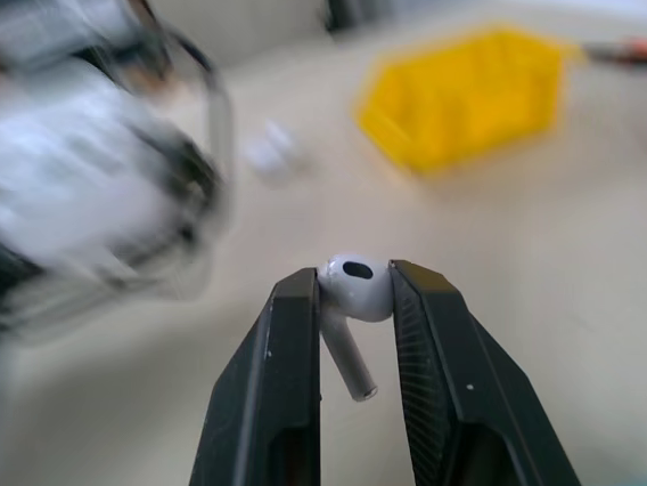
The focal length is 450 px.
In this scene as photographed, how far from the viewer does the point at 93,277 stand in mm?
133

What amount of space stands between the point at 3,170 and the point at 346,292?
0.317 feet

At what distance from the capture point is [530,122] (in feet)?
1.256

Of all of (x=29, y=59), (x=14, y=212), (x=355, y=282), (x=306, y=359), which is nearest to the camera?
(x=306, y=359)

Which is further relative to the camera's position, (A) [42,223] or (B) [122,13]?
(B) [122,13]

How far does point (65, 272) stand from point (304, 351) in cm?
9.6

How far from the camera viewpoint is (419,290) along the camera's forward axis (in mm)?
77

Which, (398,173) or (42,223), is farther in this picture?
(398,173)

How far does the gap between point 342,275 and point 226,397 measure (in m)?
0.039

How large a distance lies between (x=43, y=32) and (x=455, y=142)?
294 millimetres

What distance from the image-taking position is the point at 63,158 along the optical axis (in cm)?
12.3

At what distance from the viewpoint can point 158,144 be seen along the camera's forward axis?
13.3cm

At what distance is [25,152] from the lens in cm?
12.0

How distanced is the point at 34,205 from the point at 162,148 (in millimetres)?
37

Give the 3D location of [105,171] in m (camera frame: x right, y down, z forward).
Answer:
(-0.061, -0.020, 0.126)

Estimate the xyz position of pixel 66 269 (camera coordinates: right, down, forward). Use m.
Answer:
(-0.073, 0.008, 0.129)

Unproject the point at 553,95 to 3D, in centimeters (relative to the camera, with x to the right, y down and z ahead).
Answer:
(19.3, -12.4, 37.1)

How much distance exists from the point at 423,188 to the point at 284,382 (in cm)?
33.1

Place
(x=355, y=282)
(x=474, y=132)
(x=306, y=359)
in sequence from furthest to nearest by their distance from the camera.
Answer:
(x=474, y=132), (x=355, y=282), (x=306, y=359)

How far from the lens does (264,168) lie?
0.440m

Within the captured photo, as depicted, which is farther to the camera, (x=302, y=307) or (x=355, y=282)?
(x=355, y=282)

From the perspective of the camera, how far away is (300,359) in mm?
64

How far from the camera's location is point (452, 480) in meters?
0.062
